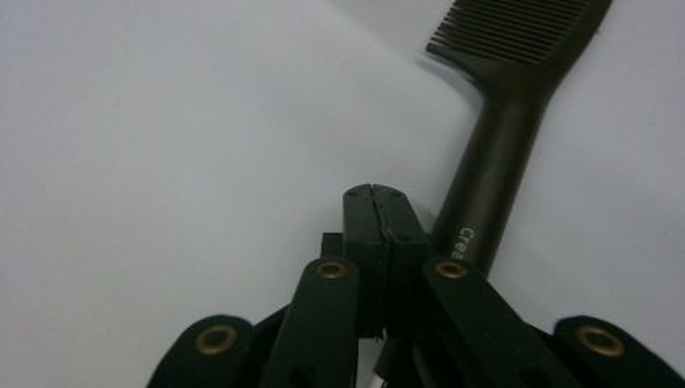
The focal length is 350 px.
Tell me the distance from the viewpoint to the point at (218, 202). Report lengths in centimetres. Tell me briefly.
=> The point at (218, 202) lies at roughly 12.0 cm from the camera.
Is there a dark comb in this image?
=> yes
